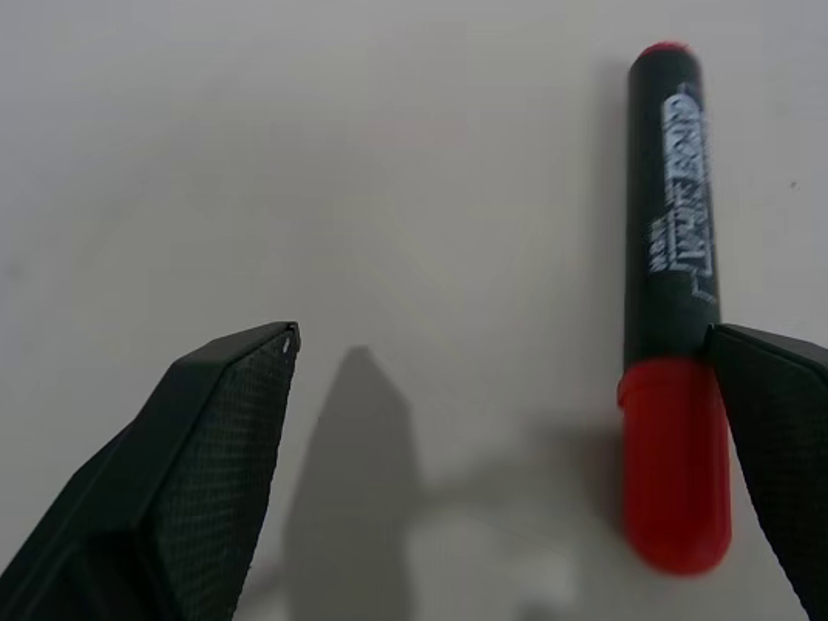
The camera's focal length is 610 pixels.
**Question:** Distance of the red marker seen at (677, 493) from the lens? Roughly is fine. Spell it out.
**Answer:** nine centimetres

